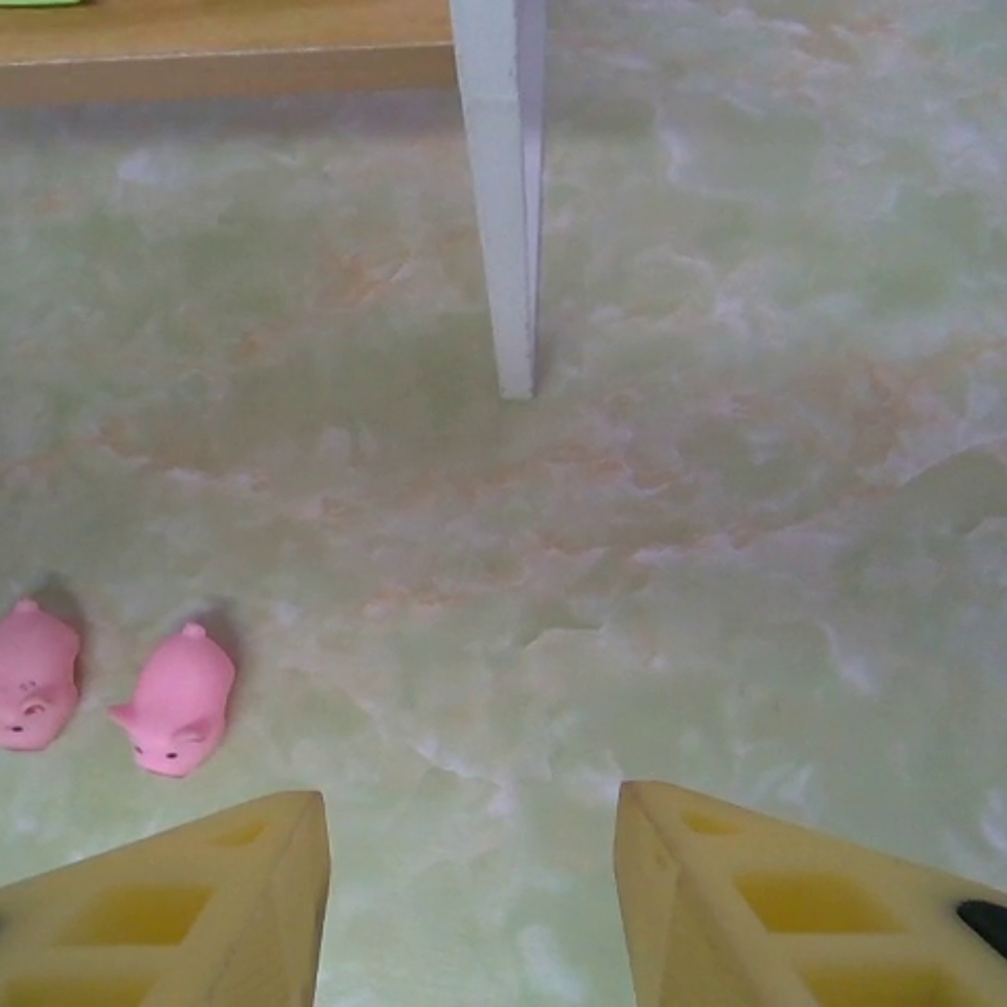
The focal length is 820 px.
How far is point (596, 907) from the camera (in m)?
0.26
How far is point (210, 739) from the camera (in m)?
0.27
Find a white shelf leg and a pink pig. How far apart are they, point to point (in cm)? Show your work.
White shelf leg: at (500, 32), depth ≈ 14.8 cm
Pink pig: at (173, 722), depth ≈ 26.0 cm
Difference in the image plane ≈ 18.4 cm
Depth difference = 26.0 - 14.8 = 11.2 cm
Total distance = sqrt(difference in the image plane^2 + depth difference^2) = sqrt(18.4^2 + 11.2^2) = 21.5 cm
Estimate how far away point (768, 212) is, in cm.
32.2
